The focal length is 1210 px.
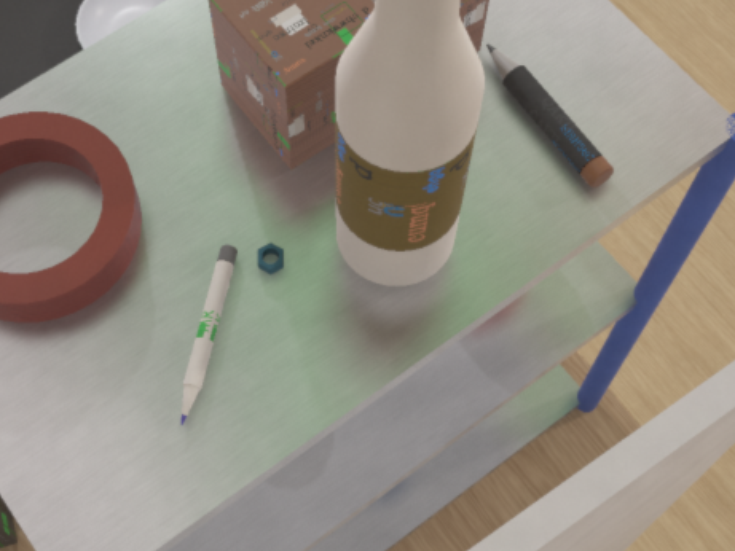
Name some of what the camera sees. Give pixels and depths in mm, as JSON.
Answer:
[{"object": "pen", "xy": [208, 327], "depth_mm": 582}]

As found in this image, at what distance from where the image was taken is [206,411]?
574 millimetres

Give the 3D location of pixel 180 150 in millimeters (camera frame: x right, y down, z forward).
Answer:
(-98, -66, 633)

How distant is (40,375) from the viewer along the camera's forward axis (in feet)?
1.901

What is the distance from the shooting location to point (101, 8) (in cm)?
119.8

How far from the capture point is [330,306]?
1.962 feet

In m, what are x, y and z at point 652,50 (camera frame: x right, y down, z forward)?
(0.154, -0.122, 0.665)

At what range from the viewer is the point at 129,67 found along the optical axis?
65.4 centimetres

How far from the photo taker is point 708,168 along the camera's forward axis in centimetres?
67.7

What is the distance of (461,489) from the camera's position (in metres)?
1.003

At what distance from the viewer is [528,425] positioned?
1027mm
